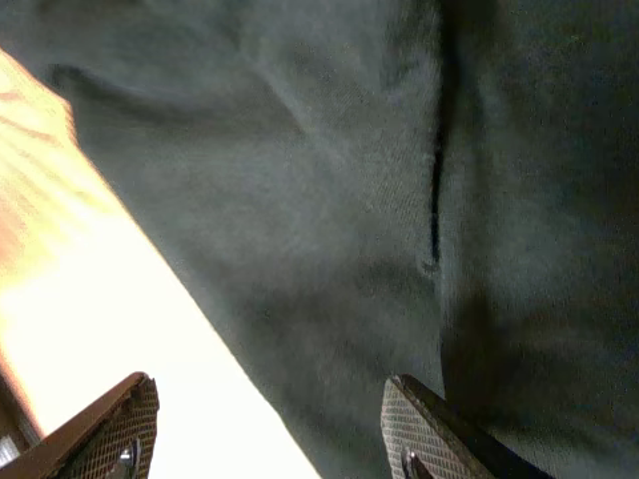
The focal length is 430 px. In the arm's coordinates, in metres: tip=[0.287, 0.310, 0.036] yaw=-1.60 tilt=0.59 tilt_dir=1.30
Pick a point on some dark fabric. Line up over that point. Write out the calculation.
Dark fabric: pixel (398, 168)
Where the gripper would land: (347, 320)
Gap right in the image ≈ 0.012 m
Gap up in the image ≈ 0.047 m
Image right, in the arm's axes = (cos(yaw), sin(yaw)) = (cos(-1.60), sin(-1.60)) = (-0.029, -1.000)
Image up, in the arm's axes = (-sin(yaw), cos(yaw)) = (1.000, -0.029)
Move = gap right · image right + gap up · image up = 0.012 · (-0.029, -1.000) + 0.047 · (1.000, -0.029) = (0.047, -0.013) m
Goal = tip + move = (0.287, 0.310) + (0.047, -0.013) = (0.334, 0.297) m
Distance to move = √(0.047² + (-0.013)²) = 0.049 m
Lined up before moving (within 0.02 m)? 0.049 ≥ 0.02, so no
